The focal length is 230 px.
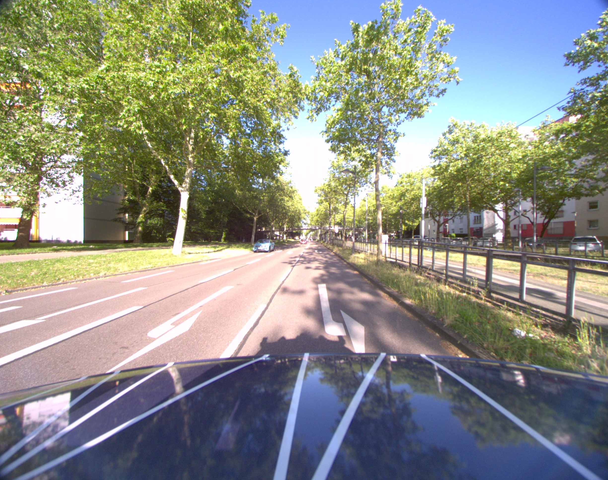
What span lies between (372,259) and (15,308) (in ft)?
42.1

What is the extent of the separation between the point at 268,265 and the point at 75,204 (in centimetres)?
2550

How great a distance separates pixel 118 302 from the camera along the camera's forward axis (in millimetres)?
6354

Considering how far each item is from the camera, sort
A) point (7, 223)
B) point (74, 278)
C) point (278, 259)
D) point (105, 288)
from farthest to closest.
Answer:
point (7, 223)
point (278, 259)
point (74, 278)
point (105, 288)

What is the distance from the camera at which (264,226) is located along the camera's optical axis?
248 ft

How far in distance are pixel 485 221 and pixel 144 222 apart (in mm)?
59400

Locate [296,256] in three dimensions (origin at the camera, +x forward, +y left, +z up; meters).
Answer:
(19.57, 0.65, -1.46)

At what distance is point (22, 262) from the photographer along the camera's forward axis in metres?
10.2

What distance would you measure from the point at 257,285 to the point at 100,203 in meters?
29.4

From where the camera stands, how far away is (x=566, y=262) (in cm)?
1064

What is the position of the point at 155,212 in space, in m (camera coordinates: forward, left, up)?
(30.21, 19.66, 3.66)

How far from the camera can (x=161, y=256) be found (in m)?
15.1

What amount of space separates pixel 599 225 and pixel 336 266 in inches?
1787

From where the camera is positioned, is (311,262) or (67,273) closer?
(67,273)

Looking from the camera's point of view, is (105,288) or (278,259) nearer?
(105,288)

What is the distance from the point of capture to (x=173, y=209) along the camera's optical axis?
34.3 m

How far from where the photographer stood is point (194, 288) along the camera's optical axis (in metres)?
7.88

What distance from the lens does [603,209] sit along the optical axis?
31624 mm

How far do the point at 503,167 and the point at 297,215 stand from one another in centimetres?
4140

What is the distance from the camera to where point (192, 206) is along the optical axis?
34788 mm

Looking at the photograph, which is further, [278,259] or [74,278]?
[278,259]

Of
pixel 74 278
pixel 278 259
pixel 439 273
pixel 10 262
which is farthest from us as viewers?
pixel 278 259

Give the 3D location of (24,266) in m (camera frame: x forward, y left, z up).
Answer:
(9.66, 11.72, -1.10)
